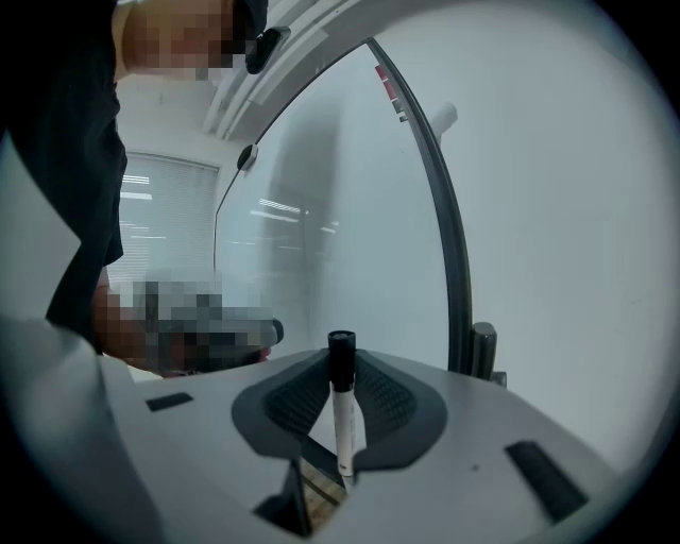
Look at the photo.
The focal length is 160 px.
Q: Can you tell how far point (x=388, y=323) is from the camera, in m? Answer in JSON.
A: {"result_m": 0.170}
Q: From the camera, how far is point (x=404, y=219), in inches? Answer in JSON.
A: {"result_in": 6.2}
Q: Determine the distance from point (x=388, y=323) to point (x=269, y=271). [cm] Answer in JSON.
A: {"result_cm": 28.6}
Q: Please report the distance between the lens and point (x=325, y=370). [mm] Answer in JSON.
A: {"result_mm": 98}
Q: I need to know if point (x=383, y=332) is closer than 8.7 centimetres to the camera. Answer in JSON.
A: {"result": false}
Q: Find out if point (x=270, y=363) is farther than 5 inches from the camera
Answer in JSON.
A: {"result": false}
